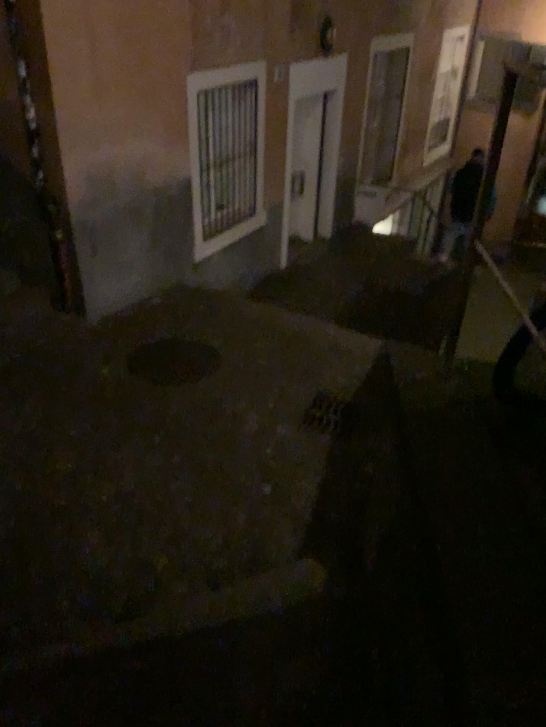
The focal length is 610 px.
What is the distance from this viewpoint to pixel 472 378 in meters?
1.93

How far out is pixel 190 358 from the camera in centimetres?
492

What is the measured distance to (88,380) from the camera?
14.8 ft

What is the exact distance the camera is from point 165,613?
106 inches

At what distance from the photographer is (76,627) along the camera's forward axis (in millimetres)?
2629

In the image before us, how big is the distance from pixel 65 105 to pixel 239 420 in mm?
2683

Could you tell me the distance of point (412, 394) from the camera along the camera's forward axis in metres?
1.85

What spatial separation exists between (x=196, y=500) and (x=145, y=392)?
3.97ft

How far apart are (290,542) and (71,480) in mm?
1358

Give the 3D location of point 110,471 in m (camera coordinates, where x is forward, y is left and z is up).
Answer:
(3.65, 0.97, -0.70)

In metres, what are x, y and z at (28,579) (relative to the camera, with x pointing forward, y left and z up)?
(2.92, 1.17, -1.08)

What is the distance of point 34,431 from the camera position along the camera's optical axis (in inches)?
156

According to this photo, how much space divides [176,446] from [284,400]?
0.92 m

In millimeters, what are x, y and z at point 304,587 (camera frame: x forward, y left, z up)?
(2637, -141, -1011)

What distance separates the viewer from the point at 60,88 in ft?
14.5

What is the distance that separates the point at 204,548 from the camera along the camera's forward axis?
3.13m
